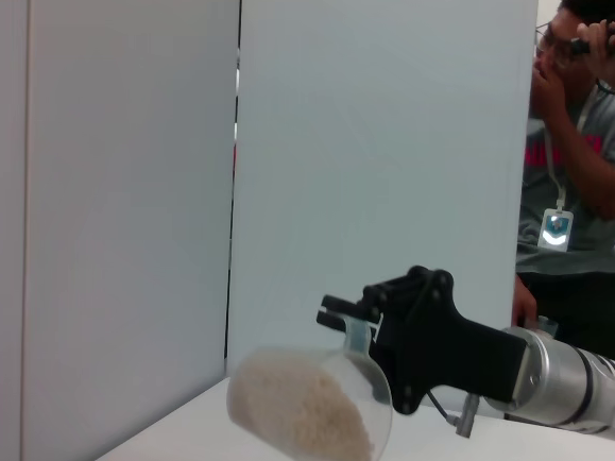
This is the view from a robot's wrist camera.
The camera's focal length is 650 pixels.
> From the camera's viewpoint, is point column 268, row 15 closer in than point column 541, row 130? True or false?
True.
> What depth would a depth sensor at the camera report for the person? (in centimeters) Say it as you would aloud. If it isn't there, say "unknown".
One hundred thirty-eight centimetres.
